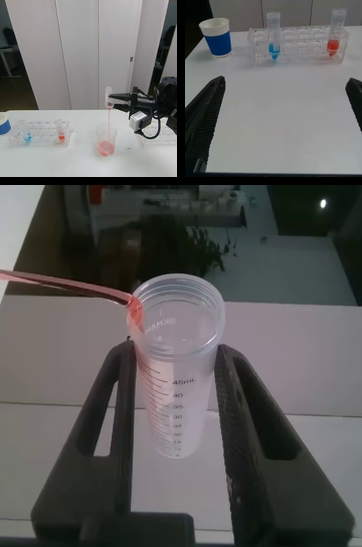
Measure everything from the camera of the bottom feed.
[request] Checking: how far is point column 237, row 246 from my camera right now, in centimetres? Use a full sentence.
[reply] Point column 237, row 246 sits 390.3 centimetres from the camera.
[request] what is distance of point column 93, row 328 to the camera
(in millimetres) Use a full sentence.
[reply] The estimated depth of point column 93, row 328 from the camera is 1175 millimetres.
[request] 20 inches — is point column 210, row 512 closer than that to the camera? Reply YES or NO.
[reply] NO
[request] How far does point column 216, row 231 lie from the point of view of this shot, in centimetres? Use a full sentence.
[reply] The range from the camera to point column 216, row 231 is 395.4 centimetres.
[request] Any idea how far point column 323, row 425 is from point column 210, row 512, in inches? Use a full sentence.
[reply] A straight line from point column 323, row 425 to point column 210, row 512 would be 21.8 inches long.
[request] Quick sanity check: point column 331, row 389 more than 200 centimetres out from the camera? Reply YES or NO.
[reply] NO
